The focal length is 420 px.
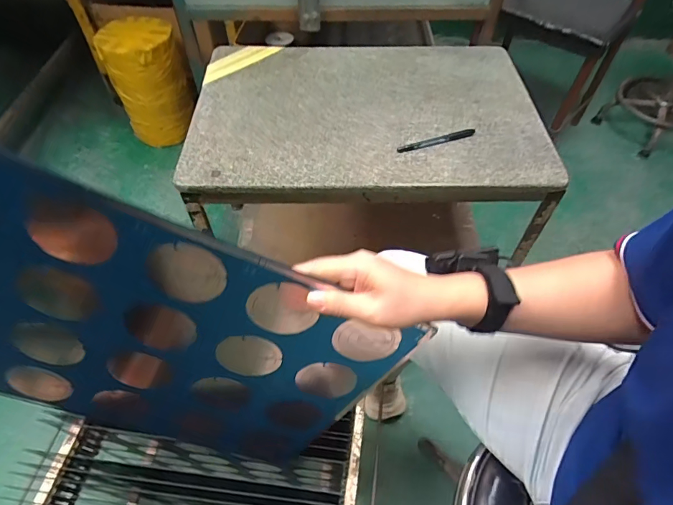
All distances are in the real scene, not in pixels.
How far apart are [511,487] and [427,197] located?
408 millimetres

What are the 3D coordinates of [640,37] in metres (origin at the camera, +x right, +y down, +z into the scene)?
(1.248, -0.883, 1.716)

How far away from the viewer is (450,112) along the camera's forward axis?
73.5 cm

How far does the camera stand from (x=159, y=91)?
127.8 centimetres

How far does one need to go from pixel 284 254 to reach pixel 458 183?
0.496 m

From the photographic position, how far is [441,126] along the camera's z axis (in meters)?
0.709

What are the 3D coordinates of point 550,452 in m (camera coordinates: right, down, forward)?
(0.239, 0.224, 0.467)

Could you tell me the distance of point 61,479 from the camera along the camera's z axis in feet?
2.144

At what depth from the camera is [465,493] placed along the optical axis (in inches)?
21.21

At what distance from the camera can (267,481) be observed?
720 millimetres

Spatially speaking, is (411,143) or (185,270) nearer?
(185,270)

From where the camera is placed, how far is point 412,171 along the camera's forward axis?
0.645 metres

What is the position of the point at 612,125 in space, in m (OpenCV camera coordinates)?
(0.984, -0.451, 1.489)

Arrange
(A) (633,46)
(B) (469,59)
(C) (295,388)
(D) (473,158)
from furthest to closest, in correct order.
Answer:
(A) (633,46) > (B) (469,59) > (D) (473,158) > (C) (295,388)

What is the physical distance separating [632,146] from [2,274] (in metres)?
1.717

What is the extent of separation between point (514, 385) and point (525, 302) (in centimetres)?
19.1

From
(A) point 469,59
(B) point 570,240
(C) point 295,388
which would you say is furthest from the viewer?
(B) point 570,240

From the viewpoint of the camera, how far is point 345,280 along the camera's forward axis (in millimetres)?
346

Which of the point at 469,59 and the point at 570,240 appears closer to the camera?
the point at 469,59

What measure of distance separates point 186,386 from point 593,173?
4.465 ft

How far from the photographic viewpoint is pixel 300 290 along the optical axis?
0.353m

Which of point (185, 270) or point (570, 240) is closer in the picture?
point (185, 270)

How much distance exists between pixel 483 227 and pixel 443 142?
2.222 ft
